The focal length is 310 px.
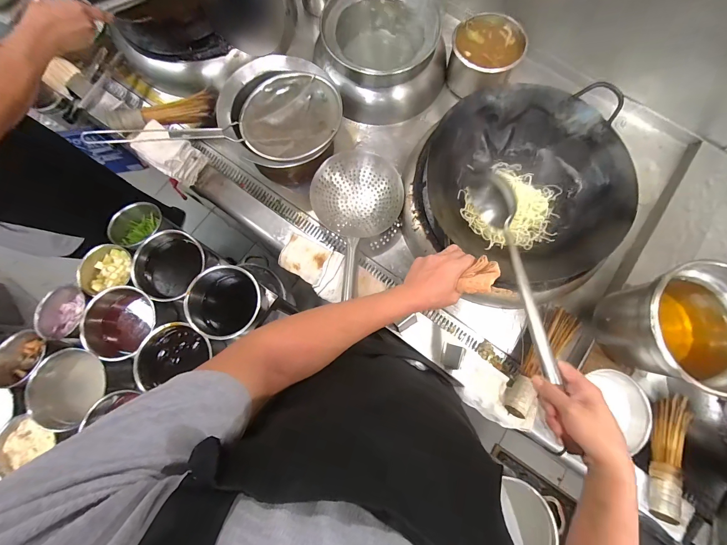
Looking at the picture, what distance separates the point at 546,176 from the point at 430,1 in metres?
0.53

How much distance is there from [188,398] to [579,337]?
34.24 inches

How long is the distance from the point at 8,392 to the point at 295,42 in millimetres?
1149

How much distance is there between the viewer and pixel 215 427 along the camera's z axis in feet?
0.75

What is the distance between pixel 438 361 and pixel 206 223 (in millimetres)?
1325

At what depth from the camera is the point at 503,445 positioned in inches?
56.04

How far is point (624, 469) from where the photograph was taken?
36.9cm

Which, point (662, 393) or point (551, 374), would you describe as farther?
point (662, 393)

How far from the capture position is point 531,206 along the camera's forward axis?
2.362ft

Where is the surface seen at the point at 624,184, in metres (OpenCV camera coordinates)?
(0.560, -0.189, 0.671)

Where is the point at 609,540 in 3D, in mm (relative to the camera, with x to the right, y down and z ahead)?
(274, 299, 348)

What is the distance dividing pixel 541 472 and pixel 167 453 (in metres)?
1.63

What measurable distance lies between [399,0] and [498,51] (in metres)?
0.30

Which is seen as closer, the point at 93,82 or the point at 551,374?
the point at 551,374

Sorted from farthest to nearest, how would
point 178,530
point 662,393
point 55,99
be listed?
point 55,99 → point 662,393 → point 178,530

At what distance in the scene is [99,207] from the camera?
40.96 inches

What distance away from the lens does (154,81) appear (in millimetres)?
922

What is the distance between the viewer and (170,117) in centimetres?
82.1

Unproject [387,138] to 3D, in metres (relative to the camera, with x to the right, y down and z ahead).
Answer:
(0.070, -0.399, 0.930)

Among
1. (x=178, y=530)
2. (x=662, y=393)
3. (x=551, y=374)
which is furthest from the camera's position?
(x=662, y=393)

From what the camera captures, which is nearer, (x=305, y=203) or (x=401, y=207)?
(x=401, y=207)

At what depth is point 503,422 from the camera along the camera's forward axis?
2.437ft

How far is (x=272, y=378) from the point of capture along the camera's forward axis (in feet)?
1.25
